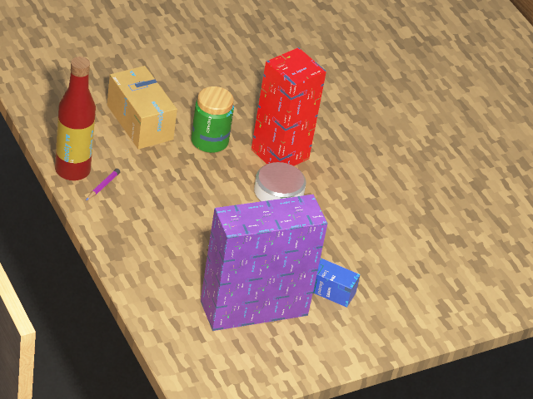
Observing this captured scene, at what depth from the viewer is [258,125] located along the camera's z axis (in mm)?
3017

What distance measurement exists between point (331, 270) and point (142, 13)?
750 millimetres

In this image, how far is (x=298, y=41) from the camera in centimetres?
330.1

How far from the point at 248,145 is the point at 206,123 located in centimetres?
11.0

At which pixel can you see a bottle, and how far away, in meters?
(76, 125), 2.866 meters

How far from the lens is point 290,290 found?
2738mm

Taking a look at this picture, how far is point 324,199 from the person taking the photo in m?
2.998

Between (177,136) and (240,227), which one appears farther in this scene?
(177,136)

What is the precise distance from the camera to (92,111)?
2.870 metres

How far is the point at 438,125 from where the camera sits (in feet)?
10.418

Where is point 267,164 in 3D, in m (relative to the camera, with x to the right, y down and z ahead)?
(0.002, -0.060, 2.992)

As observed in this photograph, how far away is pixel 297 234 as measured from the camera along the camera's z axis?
265.1 cm

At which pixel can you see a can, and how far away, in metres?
(279, 181), 2.963 metres

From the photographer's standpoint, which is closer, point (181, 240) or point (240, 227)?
point (240, 227)

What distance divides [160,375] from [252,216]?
0.917ft

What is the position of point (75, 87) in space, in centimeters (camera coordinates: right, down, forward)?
(-30.6, -18.0, 283.2)

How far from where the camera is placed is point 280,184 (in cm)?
295.9

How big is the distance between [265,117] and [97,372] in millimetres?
742

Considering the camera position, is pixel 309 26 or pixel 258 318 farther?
pixel 309 26
